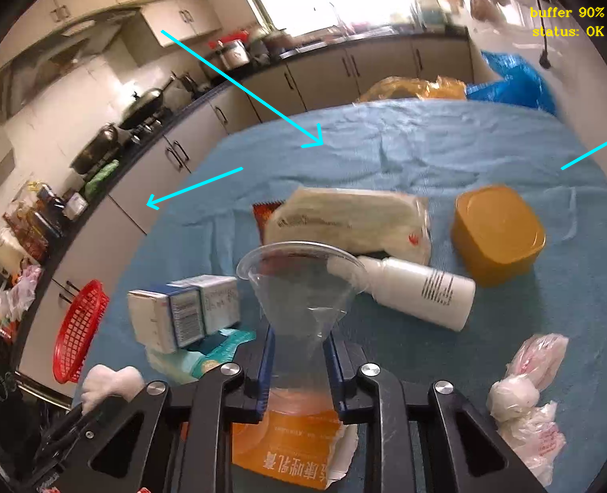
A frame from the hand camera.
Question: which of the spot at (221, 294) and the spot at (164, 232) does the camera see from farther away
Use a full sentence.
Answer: Between the spot at (221, 294) and the spot at (164, 232), the greater distance from the camera belongs to the spot at (164, 232).

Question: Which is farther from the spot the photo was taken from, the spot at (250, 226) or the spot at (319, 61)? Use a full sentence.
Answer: Between the spot at (250, 226) and the spot at (319, 61), the object deeper in the scene is the spot at (319, 61).

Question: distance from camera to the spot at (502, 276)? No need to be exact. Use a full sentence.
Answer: From where the picture was taken, the spot at (502, 276) is about 12cm away.

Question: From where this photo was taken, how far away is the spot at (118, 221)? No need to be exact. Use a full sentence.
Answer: From where the picture was taken, the spot at (118, 221) is about 76cm away.

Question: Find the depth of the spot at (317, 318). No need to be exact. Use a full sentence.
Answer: In camera coordinates, the spot at (317, 318) has a depth of 10cm.

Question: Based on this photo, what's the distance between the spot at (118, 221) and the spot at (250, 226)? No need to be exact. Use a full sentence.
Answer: The straight-line distance between the spot at (118, 221) and the spot at (250, 226) is 85cm.

